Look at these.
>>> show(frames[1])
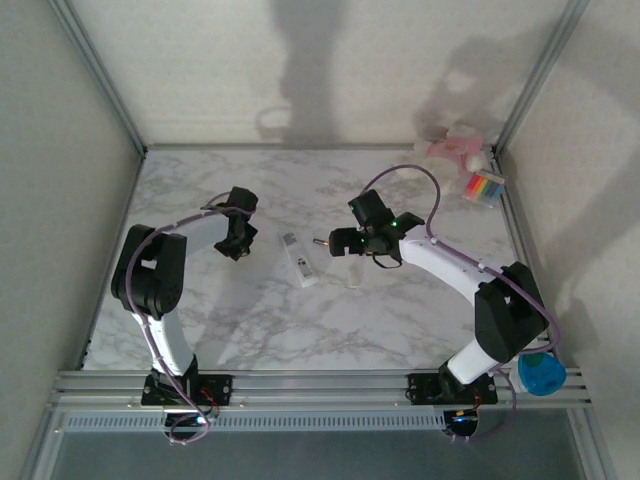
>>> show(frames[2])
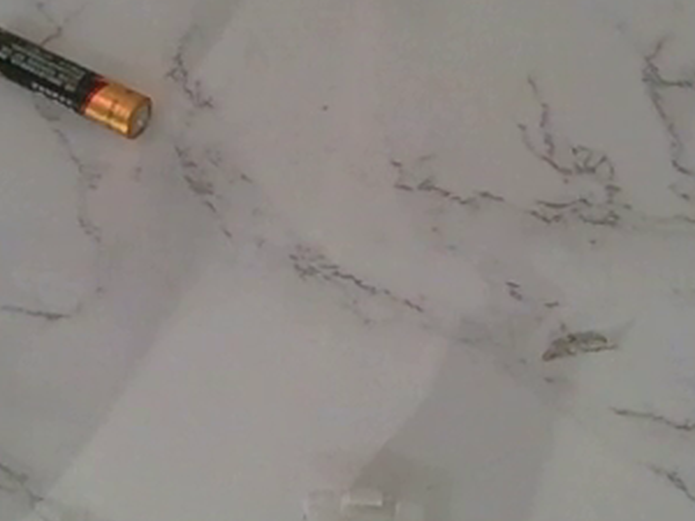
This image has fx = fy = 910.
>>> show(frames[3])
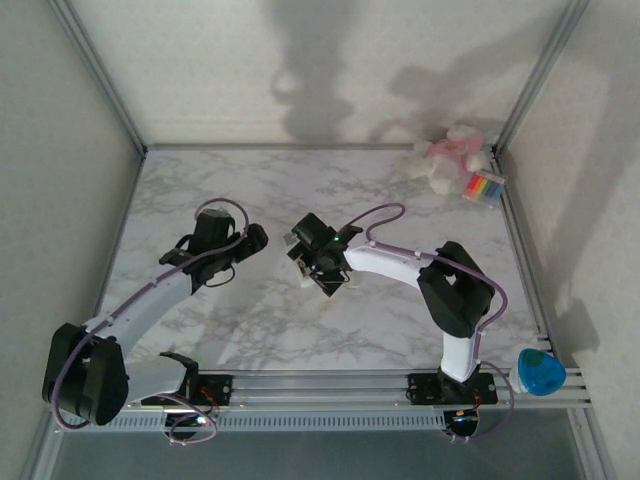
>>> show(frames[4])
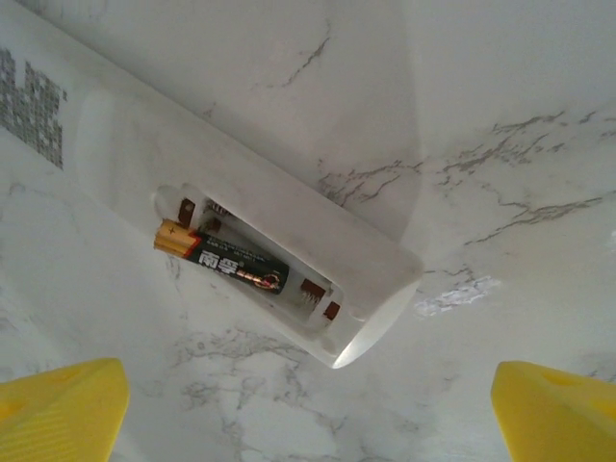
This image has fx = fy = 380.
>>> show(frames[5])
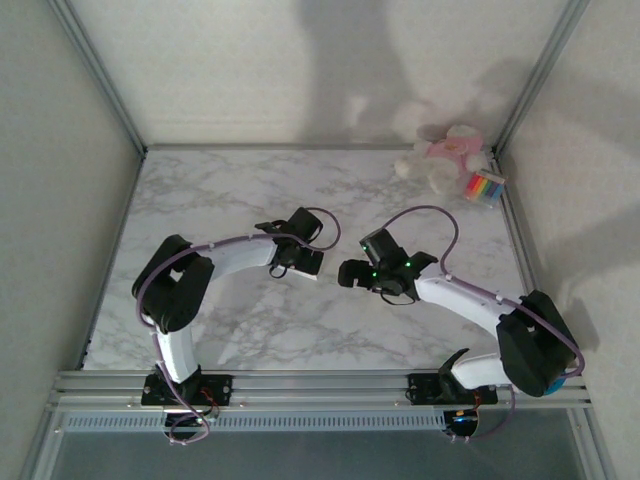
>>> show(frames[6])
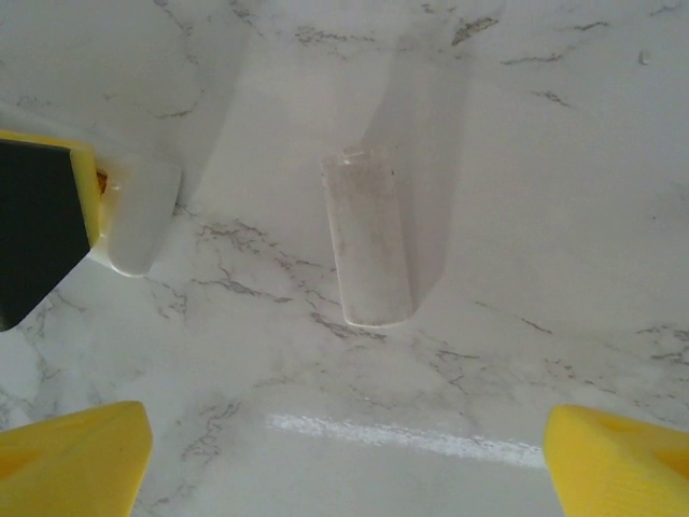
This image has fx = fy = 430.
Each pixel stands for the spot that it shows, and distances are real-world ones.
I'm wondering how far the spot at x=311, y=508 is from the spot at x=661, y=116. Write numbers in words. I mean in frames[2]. eleven centimetres
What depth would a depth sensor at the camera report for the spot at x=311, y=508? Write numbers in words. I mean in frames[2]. nineteen centimetres
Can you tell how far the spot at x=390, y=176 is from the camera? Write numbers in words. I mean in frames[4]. eleven centimetres
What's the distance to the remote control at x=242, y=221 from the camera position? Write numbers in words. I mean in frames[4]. twelve centimetres
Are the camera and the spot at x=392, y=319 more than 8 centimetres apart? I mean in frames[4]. yes
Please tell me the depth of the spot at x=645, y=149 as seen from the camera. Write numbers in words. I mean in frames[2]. nineteen centimetres
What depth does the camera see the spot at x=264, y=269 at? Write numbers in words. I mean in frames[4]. twelve centimetres
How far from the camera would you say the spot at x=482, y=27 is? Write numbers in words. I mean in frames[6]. thirteen centimetres
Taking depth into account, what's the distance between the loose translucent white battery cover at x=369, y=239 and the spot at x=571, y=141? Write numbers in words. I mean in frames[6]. seven centimetres
